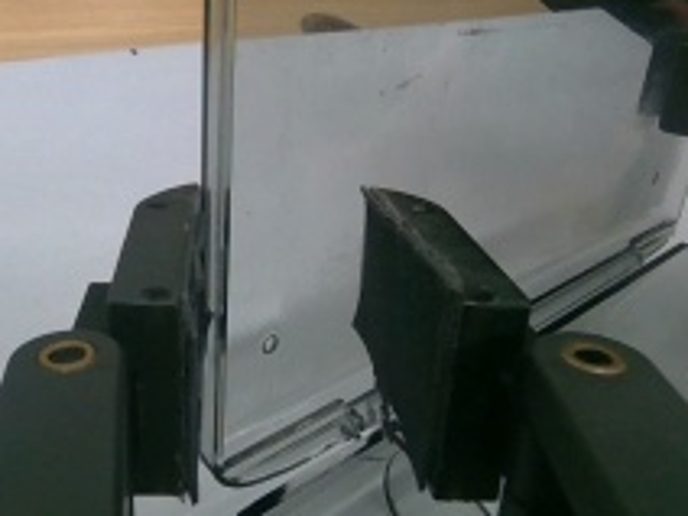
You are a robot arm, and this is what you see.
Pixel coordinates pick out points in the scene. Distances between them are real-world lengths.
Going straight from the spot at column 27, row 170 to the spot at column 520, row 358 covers 15.6 cm.
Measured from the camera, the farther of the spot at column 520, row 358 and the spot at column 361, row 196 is the spot at column 361, row 196.
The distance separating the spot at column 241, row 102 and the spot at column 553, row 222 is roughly 11.3 cm.
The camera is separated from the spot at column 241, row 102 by 8.9 cm.
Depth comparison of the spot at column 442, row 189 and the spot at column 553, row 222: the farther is the spot at column 553, row 222.
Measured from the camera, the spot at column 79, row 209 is 18.6 cm away.
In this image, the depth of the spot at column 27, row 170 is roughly 18.5 cm.
